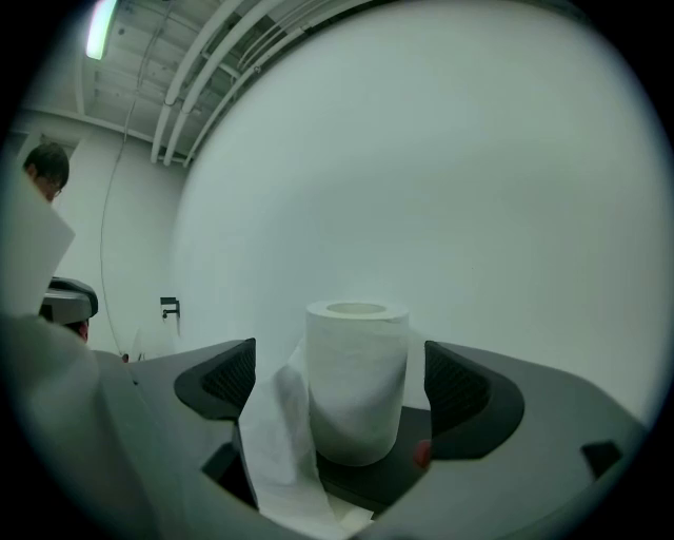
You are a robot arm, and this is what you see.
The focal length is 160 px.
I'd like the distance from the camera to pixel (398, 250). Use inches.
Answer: 4.8 inches
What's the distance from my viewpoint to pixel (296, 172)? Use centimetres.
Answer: 19.9 centimetres
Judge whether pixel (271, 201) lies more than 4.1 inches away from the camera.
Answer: yes
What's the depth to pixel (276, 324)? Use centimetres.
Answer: 18.5 centimetres
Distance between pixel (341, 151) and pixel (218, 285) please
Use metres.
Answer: 0.338 metres
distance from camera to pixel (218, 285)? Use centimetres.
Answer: 29.3 centimetres
